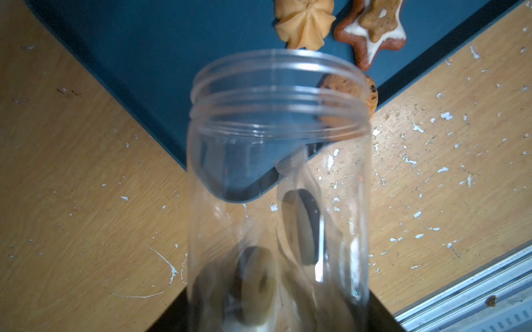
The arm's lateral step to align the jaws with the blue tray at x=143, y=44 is four inches to the left.
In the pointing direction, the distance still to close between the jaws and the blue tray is four inches.
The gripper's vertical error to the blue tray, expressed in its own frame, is four inches up.
